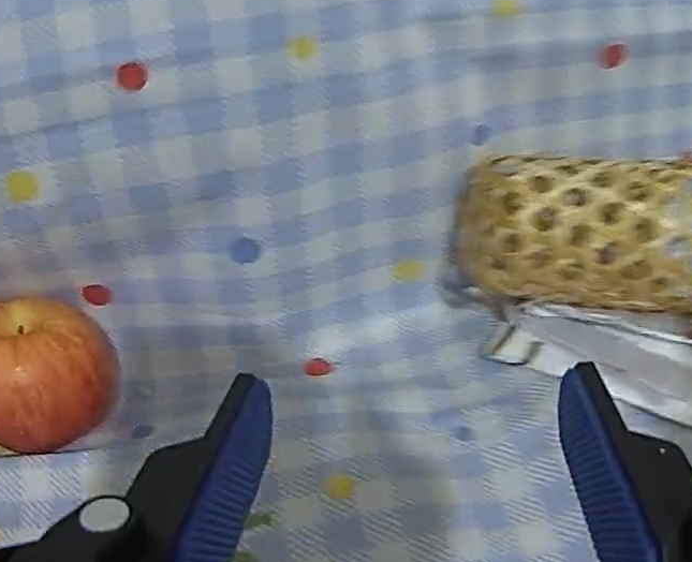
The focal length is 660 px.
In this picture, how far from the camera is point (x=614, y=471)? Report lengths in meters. roughly 0.087m
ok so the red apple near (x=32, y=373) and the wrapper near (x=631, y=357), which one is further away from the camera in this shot the wrapper
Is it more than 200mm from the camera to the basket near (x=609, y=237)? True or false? true
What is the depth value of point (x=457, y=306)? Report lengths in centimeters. roughly 36.8cm
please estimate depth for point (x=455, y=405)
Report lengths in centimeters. roughly 31.5cm
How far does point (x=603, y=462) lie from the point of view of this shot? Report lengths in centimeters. roughly 9.1cm
